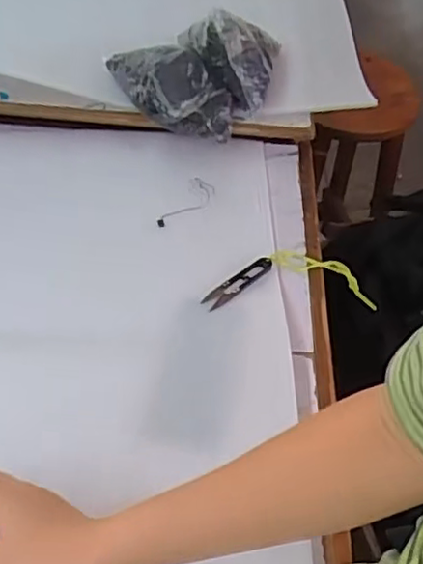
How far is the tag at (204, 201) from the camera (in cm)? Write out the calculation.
Endpoints: (202, 179), (160, 228)
Real size ≈ 7.8 cm
Size in pixels = √((202 − 160)² + (228 − 179)²) = 65 px
Focal length ≈ 650 px
Depth = focal length × real size / size in pixels = 650 × 7.8 / 65 = 78.0 cm
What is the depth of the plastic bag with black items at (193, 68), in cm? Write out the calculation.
Endpoints: (136, 108), (280, 46)
Real size ≈ 19.7 cm
Size in pixels = √((280 − 136)² + (108 − 46)²) = 157 px
Depth = focal length × real size / size in pixels = 650 × 19.7 / 157 = 81.6 cm
